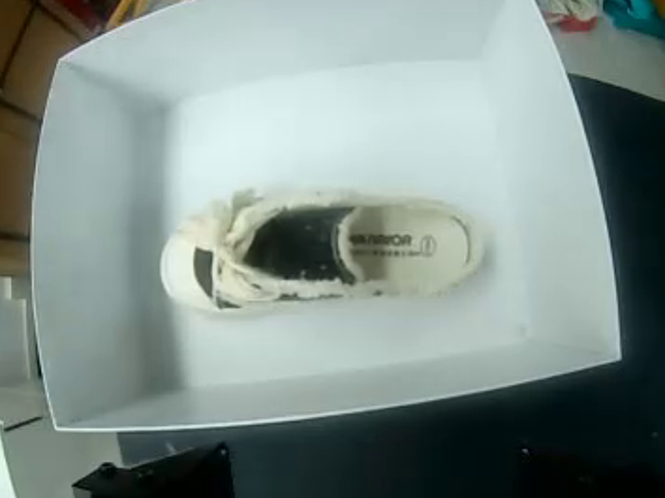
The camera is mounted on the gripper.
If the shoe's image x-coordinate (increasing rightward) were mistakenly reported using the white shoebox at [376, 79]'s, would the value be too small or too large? Too large
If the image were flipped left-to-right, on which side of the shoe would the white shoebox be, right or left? Left
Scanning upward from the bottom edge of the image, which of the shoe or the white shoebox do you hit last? The white shoebox
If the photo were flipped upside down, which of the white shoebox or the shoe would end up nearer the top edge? The shoe
